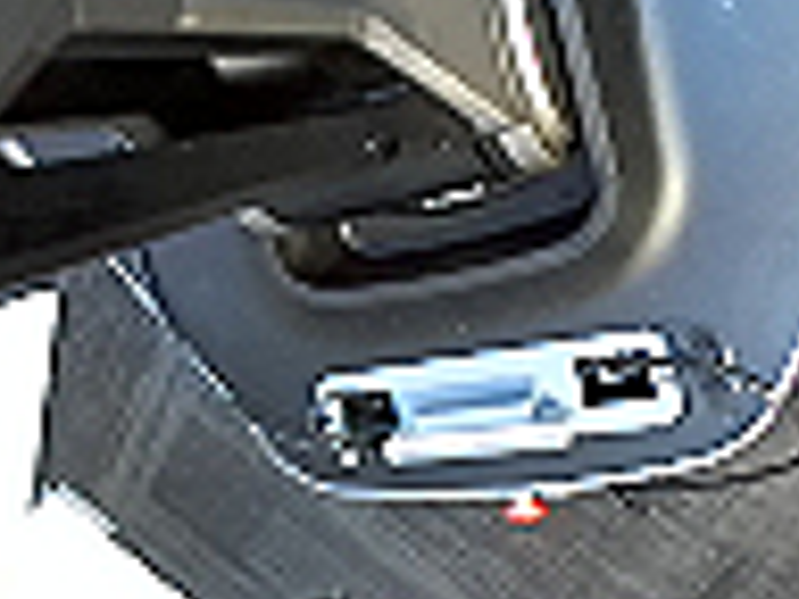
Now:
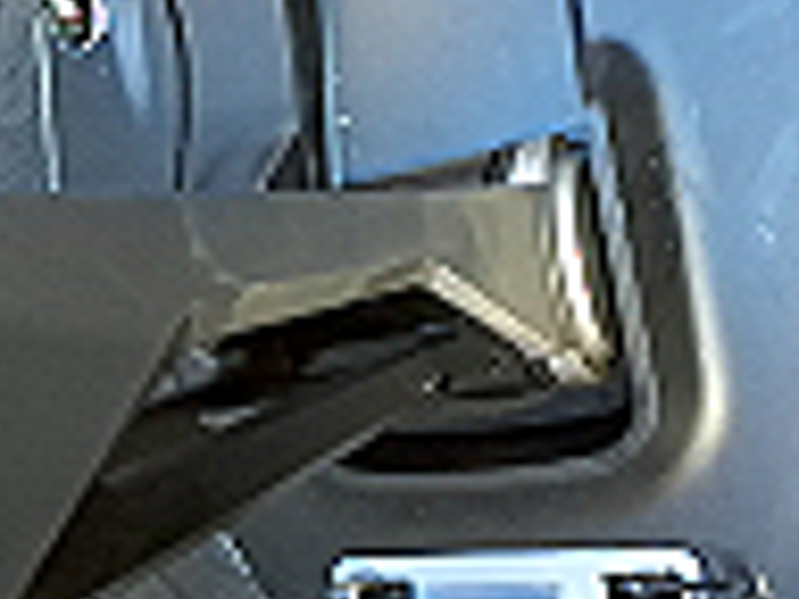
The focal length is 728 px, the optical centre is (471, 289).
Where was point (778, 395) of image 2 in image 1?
[738, 166]
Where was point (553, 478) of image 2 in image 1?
[520, 271]
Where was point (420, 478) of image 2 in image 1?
[389, 287]
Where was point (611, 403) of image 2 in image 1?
[576, 202]
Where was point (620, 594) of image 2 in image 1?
[590, 378]
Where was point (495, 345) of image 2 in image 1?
[441, 113]
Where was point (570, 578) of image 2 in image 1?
[542, 368]
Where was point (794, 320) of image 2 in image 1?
[753, 87]
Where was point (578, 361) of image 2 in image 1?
[535, 142]
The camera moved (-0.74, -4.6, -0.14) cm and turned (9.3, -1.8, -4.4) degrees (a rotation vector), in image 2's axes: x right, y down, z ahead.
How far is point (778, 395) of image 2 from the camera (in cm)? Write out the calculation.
In image 1: (738, 166)
Lens distortion: small
Without the rotation = (738, 166) rotated by (-9.3, 1.8, 4.4) degrees = (765, 306)
Disparity in y = 306 - 395 = -89 px
Pixels from centre = 306 - 289 = 17 px
Depth = (focal length * move down - pixels from centre * move ahead) / disparity = (728 * (-4.6) - 17 * (-0.14)) / (-89) = (-3348.8 - (-2.38)) / (-89) = -3346.42 / (-89) = 37.6 cm
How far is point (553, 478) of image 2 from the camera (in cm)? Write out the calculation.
In image 1: (520, 271)
Lens distortion: small
Without the rotation = (520, 271) rotated by (-9.3, 1.8, 4.4) degrees = (540, 395)
Disparity in y = 395 - 478 = -83 px
Pixels from centre = 395 - 289 = 106 px
Depth = (focal length * move down - pixels from centre * move ahead) / disparity = (728 * (-4.6) - 106 * (-0.14)) / (-83) = (-3348.8 - (-14.84)) / (-83) = -3333.96 / (-83) = 40.2 cm
